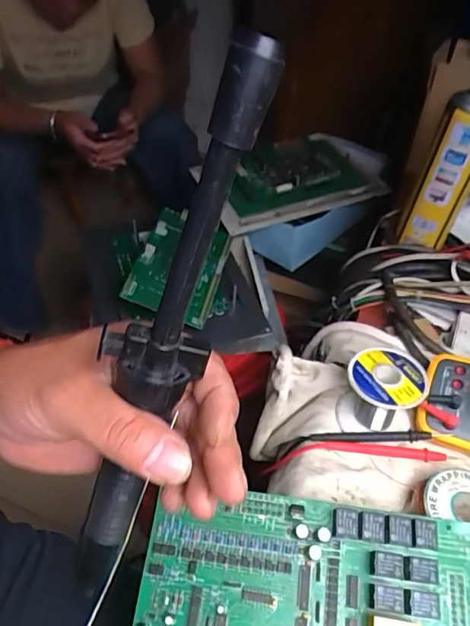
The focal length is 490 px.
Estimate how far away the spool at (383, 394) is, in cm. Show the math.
Opposite edges: (340, 399), (426, 398)
Real size ≈ 7.6 cm
Apparent size = √((426 − 340)² + (399 − 398)²) = 86 px
Depth = focal length × real size ÷ apparent size = 490 × 7.6 ÷ 86 = 43.3 cm
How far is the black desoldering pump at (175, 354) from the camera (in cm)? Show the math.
Opposite edges: (280, 78), (79, 545)
Real size ≈ 22.9 cm
Apparent size = √((280 − 79)² + (545 − 78)²) = 508 px
Depth = focal length × real size ÷ apparent size = 490 × 22.9 ÷ 508 = 22.1 cm
